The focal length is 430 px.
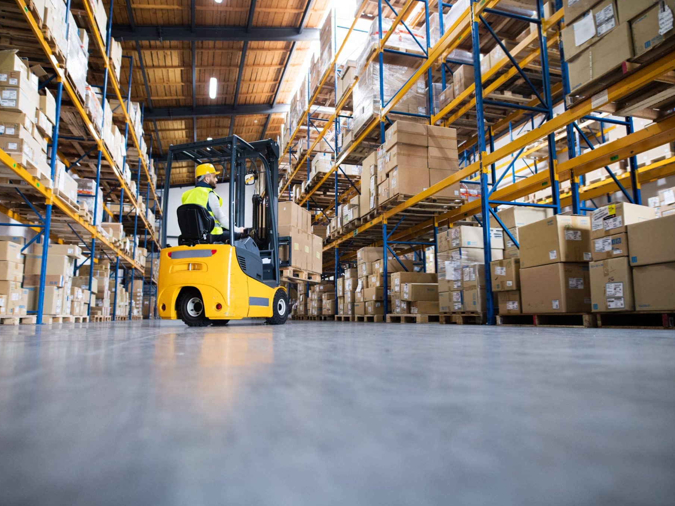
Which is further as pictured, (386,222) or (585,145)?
(585,145)

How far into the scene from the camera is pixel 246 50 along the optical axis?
1320cm

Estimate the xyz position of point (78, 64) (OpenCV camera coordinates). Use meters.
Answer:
(-4.02, -2.92, 6.83)

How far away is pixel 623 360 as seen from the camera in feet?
4.18

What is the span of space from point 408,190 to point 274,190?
229cm

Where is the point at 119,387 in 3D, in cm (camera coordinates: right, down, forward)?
(-45, 28, 91)

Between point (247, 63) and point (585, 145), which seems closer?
point (585, 145)

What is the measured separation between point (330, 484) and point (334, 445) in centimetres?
10

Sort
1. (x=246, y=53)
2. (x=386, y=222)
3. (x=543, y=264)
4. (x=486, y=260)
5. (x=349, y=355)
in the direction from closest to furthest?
(x=349, y=355)
(x=543, y=264)
(x=486, y=260)
(x=386, y=222)
(x=246, y=53)

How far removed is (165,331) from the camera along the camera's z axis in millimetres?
3544

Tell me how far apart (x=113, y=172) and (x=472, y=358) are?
1050cm

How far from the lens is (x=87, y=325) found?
231 inches

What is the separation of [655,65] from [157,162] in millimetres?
18253

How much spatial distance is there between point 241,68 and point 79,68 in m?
7.78

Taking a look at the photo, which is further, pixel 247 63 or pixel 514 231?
pixel 247 63

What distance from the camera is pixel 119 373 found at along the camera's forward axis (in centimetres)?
111

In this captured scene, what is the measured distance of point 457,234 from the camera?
20.5 feet

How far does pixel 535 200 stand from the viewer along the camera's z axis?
453 inches

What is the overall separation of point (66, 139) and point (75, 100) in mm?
1679

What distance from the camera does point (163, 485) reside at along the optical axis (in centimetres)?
41

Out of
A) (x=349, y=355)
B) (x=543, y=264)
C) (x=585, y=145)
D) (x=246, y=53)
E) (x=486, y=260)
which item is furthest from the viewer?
(x=246, y=53)

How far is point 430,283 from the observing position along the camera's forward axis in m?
7.85

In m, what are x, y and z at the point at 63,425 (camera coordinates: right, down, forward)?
(-0.38, 0.24, 0.61)
